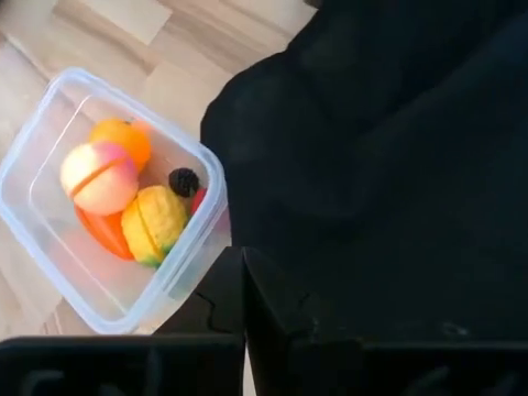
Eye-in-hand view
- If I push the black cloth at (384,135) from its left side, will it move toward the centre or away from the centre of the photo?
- away from the centre
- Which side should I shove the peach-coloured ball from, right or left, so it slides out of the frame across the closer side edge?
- right
